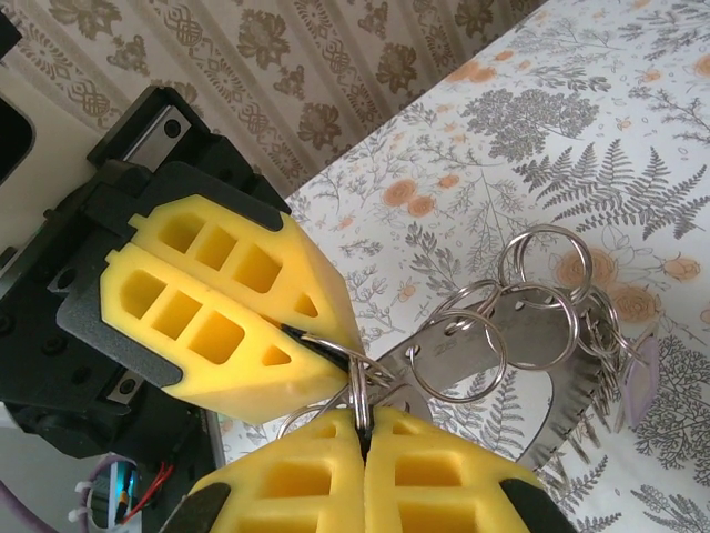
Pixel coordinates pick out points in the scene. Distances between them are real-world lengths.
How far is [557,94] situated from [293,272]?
449mm

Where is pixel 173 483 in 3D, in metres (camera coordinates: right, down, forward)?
(-0.156, 0.184, 0.363)

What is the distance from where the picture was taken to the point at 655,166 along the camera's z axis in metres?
0.34

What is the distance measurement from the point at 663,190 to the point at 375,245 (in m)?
0.25

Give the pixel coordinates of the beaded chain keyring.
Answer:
(568,413)

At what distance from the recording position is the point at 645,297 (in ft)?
0.92

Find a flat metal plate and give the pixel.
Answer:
(533, 333)

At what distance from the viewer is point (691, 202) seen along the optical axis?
0.31 meters

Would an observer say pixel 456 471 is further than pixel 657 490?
No

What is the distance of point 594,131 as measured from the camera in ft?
1.29

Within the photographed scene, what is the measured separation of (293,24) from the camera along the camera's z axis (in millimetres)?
551

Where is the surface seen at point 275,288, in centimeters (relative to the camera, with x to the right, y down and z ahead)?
(-2.0, 0.5, 10.3)

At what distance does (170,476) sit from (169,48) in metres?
0.47

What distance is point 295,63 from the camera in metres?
0.58

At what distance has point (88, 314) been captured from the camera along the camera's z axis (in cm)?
10.3

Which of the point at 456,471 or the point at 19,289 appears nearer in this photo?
the point at 456,471

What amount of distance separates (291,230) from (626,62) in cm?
47.2

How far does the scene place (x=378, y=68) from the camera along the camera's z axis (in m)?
0.62

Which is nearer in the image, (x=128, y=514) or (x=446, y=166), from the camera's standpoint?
(x=128, y=514)
